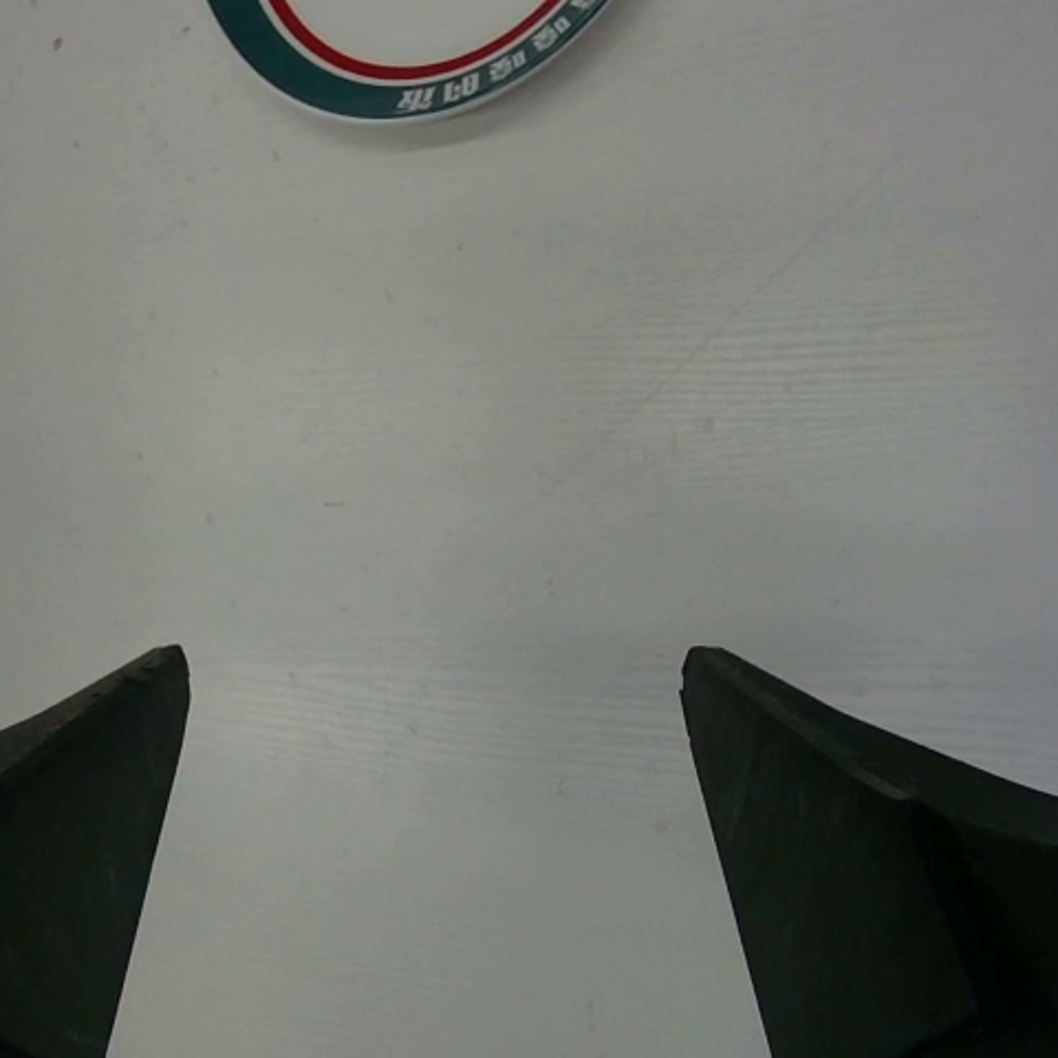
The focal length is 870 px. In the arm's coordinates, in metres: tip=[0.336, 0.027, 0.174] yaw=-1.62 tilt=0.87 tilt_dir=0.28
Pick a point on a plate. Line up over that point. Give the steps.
Plate: at (366, 60)
Where the gripper would land: (614, 581)
Error right in the image: about -0.090 m
Error up in the image: about 0.202 m
Image right, in the arm's axes = (cos(yaw), sin(yaw)) = (cos(-1.62), sin(-1.62)) = (-0.049, -0.999)
Image up, in the arm's axes = (-sin(yaw), cos(yaw)) = (0.999, -0.049)
Move = error right * image right + error up * image up = -0.090 * (-0.049, -0.999) + 0.202 * (0.999, -0.049) = (0.206, 0.080) m
Goal = tip + move = (0.336, 0.027) + (0.206, 0.080) = (0.542, 0.107) m
Distance to move = sqrt(0.206^2 + 0.080^2) = 0.221 m
Lined up before the move (within 0.02 m)? 0.221 >= 0.02, so no
